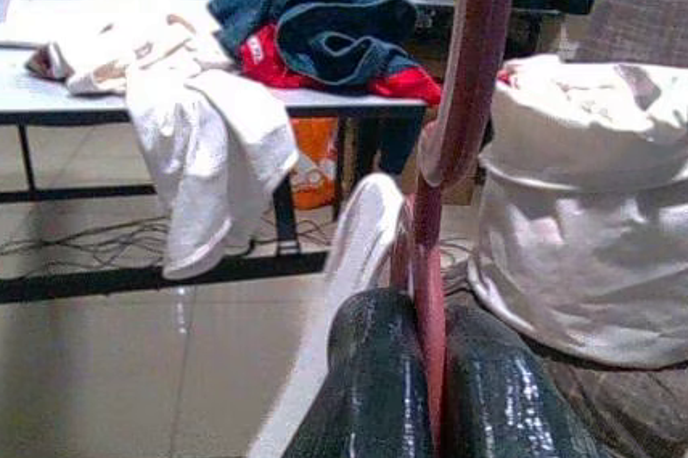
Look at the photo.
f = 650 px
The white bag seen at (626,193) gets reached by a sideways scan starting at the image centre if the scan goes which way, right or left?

right

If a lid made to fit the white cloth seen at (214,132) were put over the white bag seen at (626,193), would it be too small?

yes

